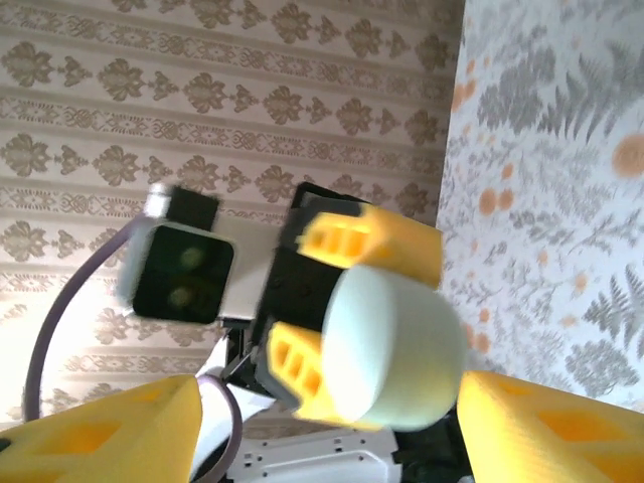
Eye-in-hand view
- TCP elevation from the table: 33 cm
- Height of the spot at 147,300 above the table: 38 cm
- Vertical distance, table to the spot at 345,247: 31 cm
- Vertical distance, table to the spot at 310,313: 31 cm
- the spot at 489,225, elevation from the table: 0 cm
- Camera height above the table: 35 cm
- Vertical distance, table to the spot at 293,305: 32 cm
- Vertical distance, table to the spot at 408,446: 14 cm
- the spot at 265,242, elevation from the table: 34 cm
